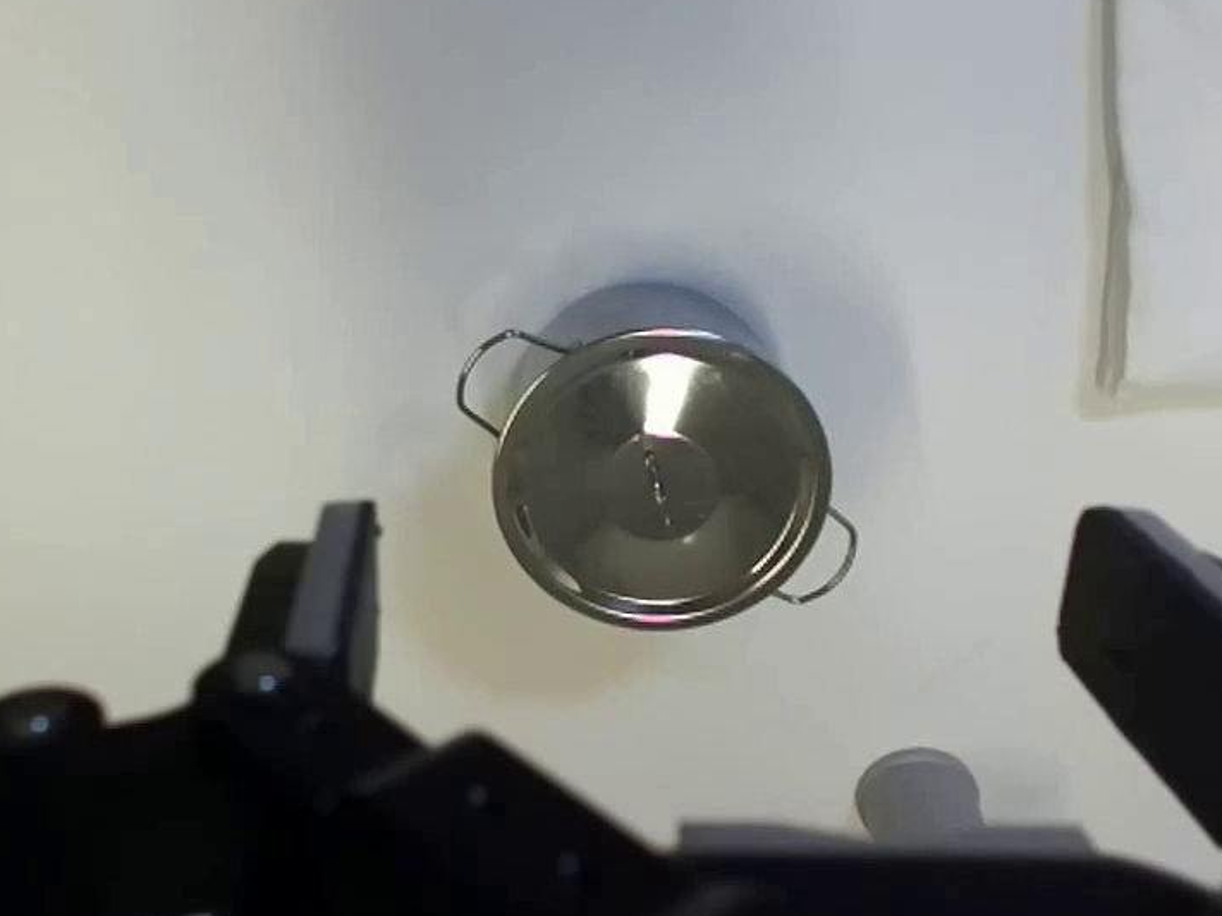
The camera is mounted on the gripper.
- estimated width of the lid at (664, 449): 9.6 centimeters
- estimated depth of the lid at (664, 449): 36.2 centimeters
